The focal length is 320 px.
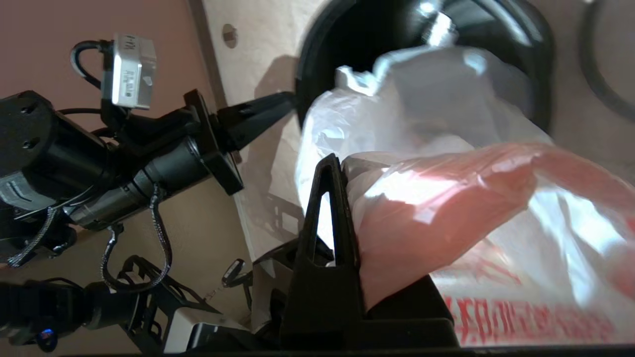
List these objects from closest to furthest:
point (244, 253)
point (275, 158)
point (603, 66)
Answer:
1. point (603, 66)
2. point (275, 158)
3. point (244, 253)

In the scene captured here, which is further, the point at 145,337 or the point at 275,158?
the point at 275,158

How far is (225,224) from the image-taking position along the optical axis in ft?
3.71

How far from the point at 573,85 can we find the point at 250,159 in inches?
31.88

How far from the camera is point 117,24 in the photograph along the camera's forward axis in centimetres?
70.8

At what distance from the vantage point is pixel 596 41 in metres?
0.39

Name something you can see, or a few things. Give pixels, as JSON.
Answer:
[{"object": "dark hoop", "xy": [593, 74]}]

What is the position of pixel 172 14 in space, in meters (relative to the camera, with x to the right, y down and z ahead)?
(-0.351, -0.400, 0.789)

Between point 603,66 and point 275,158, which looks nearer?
point 603,66

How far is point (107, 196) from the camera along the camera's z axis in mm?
285

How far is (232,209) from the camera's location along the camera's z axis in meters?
1.15

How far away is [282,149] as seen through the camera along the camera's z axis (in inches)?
35.14

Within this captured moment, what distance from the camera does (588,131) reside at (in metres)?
0.43

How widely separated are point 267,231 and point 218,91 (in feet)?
1.61

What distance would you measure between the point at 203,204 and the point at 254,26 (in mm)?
566

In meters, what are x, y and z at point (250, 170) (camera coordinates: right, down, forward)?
(-0.211, -0.023, 1.043)

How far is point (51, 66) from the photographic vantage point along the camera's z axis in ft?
2.10

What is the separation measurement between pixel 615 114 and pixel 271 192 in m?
0.81
